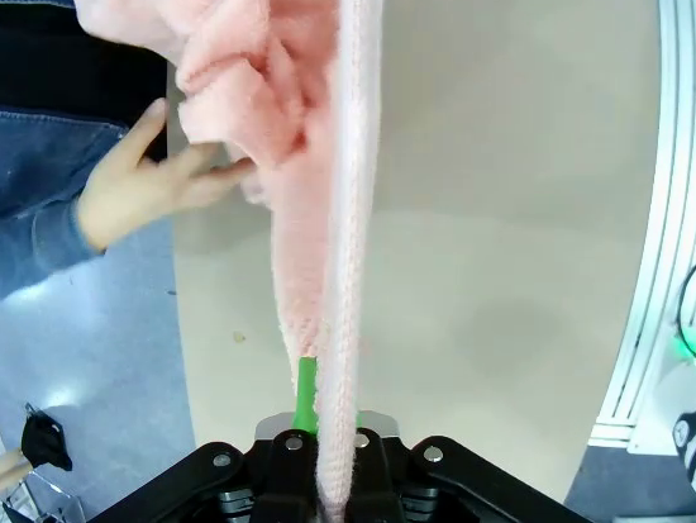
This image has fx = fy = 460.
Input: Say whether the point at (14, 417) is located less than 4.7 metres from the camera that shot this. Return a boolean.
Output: true
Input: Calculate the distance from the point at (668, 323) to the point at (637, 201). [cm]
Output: 28.5 centimetres
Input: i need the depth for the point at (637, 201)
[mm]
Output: 436 millimetres
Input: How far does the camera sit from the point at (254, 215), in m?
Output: 0.564 metres
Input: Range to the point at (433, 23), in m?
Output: 0.445 metres
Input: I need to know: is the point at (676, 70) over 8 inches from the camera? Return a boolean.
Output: true
